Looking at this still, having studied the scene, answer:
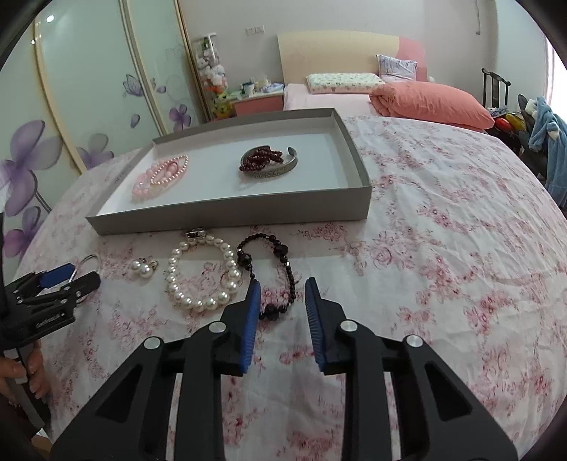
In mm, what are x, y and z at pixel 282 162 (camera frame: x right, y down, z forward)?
(-1, -78, 247)

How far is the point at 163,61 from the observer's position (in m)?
1.17

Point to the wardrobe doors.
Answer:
(88,106)

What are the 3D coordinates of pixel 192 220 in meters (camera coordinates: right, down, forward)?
(-0.081, -0.008, 0.183)

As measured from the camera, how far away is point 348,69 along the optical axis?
5.182ft

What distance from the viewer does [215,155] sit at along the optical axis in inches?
11.41

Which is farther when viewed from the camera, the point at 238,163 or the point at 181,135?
the point at 181,135

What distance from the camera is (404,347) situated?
63 millimetres

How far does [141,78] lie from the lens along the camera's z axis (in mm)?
997

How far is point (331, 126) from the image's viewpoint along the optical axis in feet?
0.96

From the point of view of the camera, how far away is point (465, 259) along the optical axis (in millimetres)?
131

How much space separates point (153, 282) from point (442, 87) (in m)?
1.50

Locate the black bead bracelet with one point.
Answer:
[279,277]

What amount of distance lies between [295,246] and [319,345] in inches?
3.90

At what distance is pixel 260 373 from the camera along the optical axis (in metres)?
0.11

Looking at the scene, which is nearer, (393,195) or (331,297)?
(331,297)

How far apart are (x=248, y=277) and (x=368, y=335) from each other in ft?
0.33

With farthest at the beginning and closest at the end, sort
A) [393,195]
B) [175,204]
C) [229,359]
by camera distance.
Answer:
[393,195], [175,204], [229,359]

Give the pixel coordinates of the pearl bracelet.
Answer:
(203, 275)

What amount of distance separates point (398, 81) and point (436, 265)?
6.783ft
